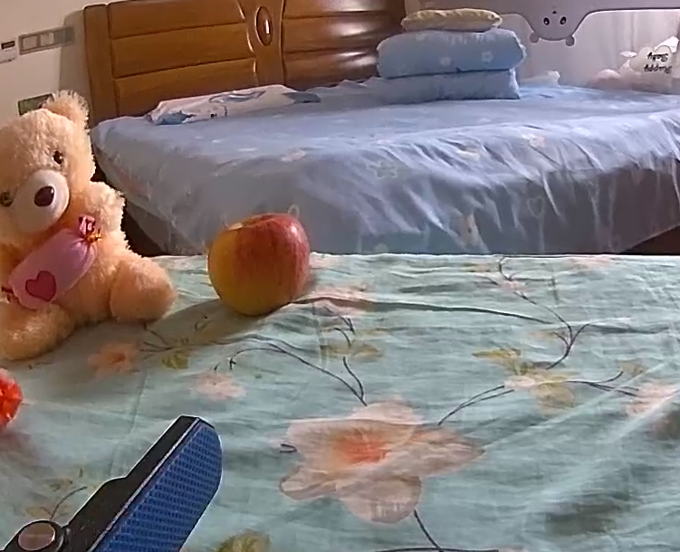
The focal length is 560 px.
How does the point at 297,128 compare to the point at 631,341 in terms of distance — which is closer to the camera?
the point at 631,341

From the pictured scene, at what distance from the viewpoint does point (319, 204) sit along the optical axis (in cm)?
67.7

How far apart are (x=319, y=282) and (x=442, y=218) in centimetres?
25.5

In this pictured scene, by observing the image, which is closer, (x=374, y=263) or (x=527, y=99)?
(x=374, y=263)

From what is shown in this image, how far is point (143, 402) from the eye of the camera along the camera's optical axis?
14.51 inches

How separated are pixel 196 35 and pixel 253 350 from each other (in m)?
2.348

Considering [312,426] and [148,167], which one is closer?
[312,426]

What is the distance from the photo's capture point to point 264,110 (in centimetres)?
210.6

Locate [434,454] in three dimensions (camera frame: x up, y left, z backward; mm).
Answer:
(-96, -48, -286)

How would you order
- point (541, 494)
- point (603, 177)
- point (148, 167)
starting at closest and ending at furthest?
1. point (541, 494)
2. point (603, 177)
3. point (148, 167)

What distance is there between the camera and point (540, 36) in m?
2.235

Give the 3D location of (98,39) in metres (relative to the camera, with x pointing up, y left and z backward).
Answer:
(1.005, 1.108, -2.148)

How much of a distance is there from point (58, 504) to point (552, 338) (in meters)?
0.344

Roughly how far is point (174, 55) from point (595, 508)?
253.8 centimetres

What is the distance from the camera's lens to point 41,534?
0.074 meters

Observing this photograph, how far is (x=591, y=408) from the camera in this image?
29.9 cm

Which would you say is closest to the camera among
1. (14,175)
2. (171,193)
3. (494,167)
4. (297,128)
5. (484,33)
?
(14,175)

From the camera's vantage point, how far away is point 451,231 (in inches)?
27.50

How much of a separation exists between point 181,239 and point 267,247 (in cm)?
58.3

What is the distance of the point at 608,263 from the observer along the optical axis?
0.474 m

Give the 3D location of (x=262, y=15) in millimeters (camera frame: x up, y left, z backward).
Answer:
(1254, 424, -2519)

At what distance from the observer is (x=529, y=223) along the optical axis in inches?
30.63

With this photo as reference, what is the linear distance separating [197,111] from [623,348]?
2012 millimetres
